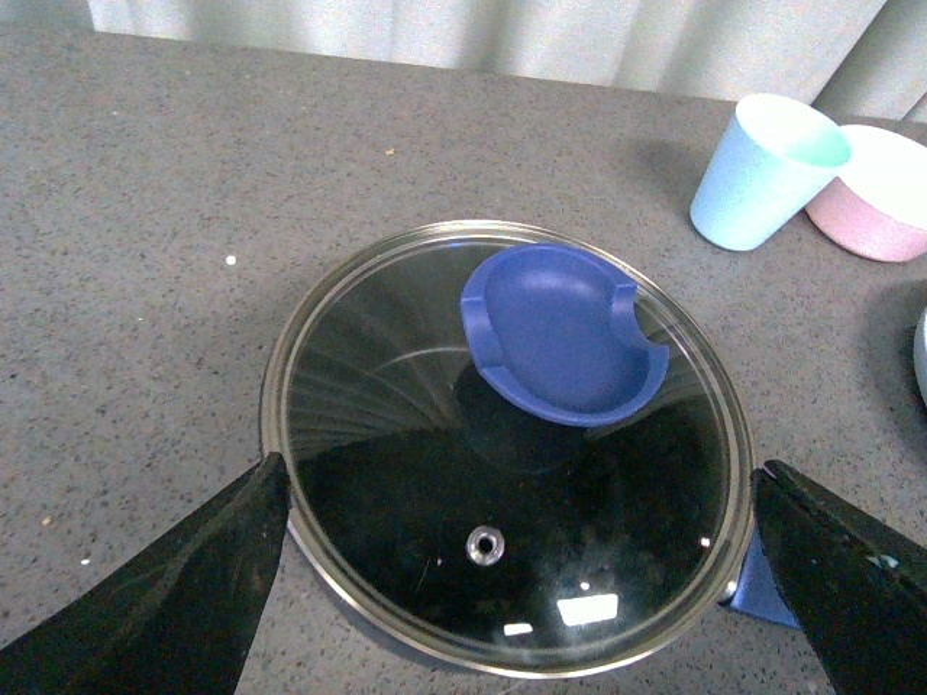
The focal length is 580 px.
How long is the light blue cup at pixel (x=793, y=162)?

About 10.4 centimeters

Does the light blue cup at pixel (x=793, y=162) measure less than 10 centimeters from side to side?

Yes

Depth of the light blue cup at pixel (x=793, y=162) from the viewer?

About 33.6 centimeters

